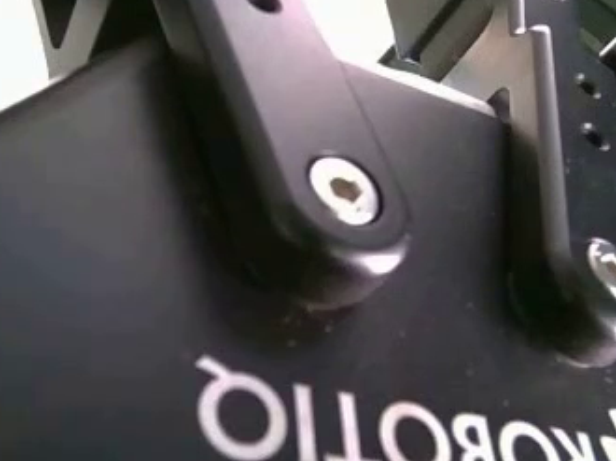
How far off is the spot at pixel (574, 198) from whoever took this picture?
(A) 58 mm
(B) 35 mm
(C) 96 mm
C

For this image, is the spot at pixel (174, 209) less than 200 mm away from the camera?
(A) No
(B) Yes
B

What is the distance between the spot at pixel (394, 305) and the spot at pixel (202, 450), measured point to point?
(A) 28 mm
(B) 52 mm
A

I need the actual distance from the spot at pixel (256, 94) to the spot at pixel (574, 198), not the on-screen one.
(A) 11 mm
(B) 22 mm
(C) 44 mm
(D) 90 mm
C

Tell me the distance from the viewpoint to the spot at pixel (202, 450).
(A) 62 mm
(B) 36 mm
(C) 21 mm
A

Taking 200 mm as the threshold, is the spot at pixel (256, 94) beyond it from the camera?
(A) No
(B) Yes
A

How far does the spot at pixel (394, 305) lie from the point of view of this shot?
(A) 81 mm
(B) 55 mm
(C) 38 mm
A

